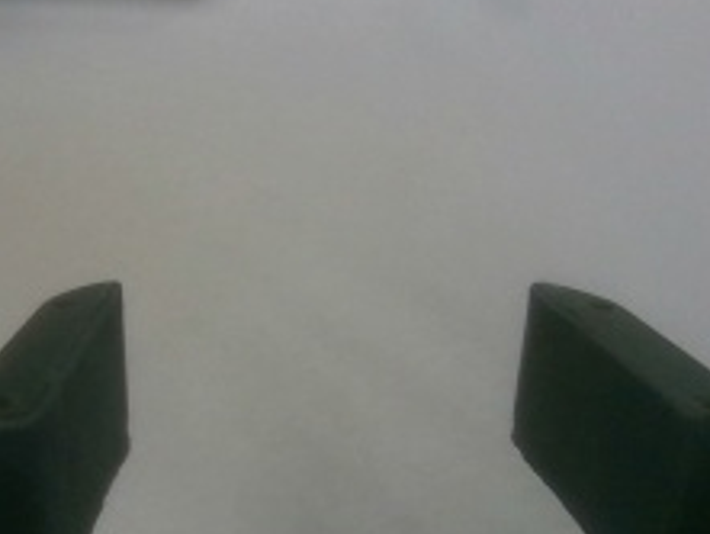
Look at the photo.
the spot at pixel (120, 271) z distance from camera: 8.2 in.
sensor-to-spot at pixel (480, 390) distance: 7.2 in.
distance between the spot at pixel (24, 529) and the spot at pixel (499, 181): 7.6 in.
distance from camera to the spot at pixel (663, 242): 8.6 in.
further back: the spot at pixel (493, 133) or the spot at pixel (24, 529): The spot at pixel (493, 133).
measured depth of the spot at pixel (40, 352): 3.0 in.
